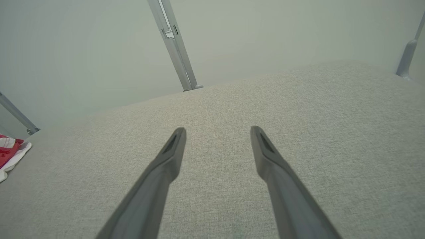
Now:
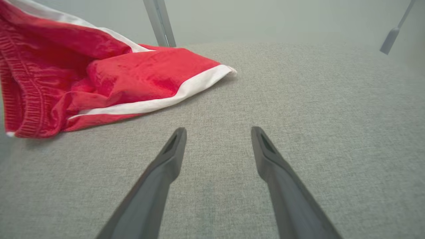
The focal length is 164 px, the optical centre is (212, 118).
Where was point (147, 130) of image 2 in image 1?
[182, 174]
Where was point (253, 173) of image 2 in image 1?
hidden
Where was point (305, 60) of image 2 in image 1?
[320, 96]
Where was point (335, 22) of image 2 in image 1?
[346, 44]
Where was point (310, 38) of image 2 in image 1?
[323, 71]
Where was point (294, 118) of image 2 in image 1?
[315, 159]
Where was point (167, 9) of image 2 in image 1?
[187, 50]
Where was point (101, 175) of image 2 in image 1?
hidden
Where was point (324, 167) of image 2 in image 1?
[348, 209]
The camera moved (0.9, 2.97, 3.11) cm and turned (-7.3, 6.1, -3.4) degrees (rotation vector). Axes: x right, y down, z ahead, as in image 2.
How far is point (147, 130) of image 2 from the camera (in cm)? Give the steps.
Same point in image 1: (182, 174)
Lens distortion: small
Without the rotation = (182, 174) rotated by (7.3, -6.1, 3.4) degrees = (162, 150)
Shift in y = 150 - 130 = 20 px
Pixels from centre = 150 - 118 = 32 px
Depth = (focal length × move down - pixels from centre × move ahead) / shift = (164 × 2.97 - 32 × 3.11) / 20 = (487.08 - 99.52) / 20 = 387.56 / 20 = 19.4 cm
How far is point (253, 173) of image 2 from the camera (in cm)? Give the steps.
Same point in image 1: hidden, so can't triangulate
Depth by eye ≈ 14.5 cm
